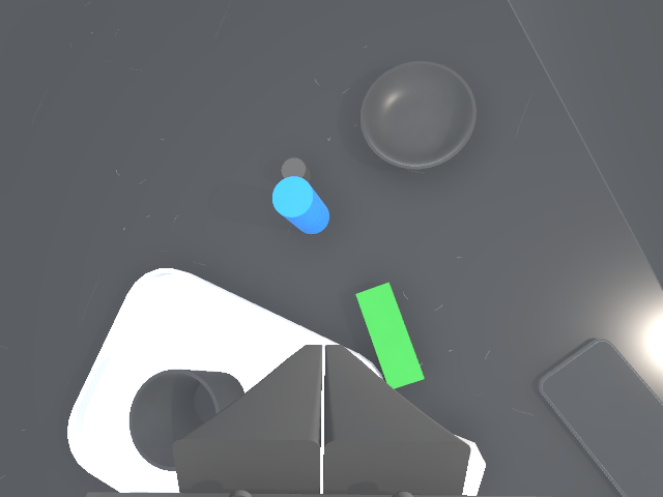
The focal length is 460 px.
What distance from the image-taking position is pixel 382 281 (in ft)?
1.473

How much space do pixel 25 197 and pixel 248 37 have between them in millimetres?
312

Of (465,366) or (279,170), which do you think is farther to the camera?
(279,170)

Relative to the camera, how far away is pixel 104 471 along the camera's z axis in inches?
17.92

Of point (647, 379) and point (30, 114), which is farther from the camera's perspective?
point (30, 114)

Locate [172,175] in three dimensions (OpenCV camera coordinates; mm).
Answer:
(-173, -79, 504)

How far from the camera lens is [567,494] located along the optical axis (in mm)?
396

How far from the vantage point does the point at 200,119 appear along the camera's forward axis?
20.02 inches

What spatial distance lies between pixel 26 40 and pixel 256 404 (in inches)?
25.19

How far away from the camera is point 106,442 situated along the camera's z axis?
0.468 m

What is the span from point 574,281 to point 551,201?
7.6 centimetres

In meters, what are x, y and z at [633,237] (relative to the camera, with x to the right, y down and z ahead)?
(0.271, -0.010, 0.417)

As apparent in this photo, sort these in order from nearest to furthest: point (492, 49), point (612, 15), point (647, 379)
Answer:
point (647, 379)
point (492, 49)
point (612, 15)

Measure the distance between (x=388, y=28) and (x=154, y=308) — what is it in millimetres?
381

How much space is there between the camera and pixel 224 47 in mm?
517

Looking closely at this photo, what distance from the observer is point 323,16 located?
502 mm

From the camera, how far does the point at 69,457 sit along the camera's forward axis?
18.73 inches
